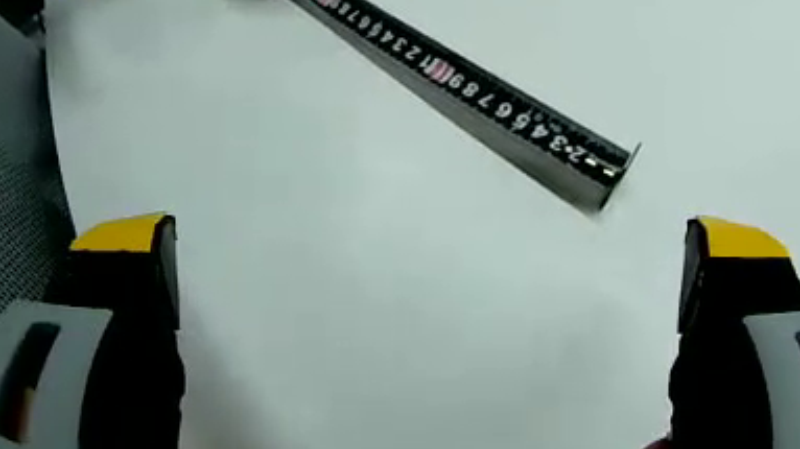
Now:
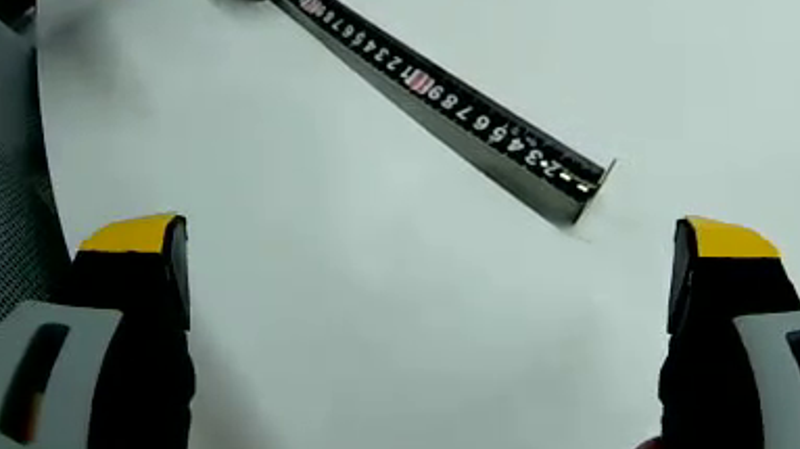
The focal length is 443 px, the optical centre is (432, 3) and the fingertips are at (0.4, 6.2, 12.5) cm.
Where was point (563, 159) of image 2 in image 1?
[588, 144]
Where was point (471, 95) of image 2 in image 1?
[492, 82]
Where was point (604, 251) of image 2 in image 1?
[626, 238]
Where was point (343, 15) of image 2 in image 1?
[359, 7]
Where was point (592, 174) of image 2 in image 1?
[617, 158]
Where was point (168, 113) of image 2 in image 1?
[173, 109]
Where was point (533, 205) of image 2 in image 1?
[558, 192]
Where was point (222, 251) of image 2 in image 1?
[223, 247]
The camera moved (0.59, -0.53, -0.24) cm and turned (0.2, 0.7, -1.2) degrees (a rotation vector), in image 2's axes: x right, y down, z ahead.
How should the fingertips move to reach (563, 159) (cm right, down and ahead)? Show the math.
Same point in image 1: (588, 144)
Lens distortion: too large to triangulate
Estimated depth ≈ 17.6 cm
Right of the camera ≈ 5.6 cm
Down from the camera ≈ 6.7 cm
From the fingertips = (right, down, depth) − fingertips = (5.6, 6.7, 17.6) − (0.4, 6.2, 12.5) = (5.2, 0.5, 5.1) cm
Between the fingers? no
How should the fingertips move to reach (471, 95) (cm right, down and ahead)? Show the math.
Same point in image 1: (492, 82)
Lens distortion: too large to triangulate
Estimated depth ≈ 20.9 cm
Right of the camera = (x − centre x) × depth ÷ focal length = (471 − 432) × 20.9 ÷ 443 = 1.8 cm
Down from the camera = (y − centre y) × depth ÷ focal length = (95 − 3) × 20.9 ÷ 443 = 4.3 cm
From the fingertips = (right, down, depth) − fingertips = (1.8, 4.3, 20.9) − (0.4, 6.2, 12.5) = (1.4, -1.9, 8.4) cm
Between the fingers? no
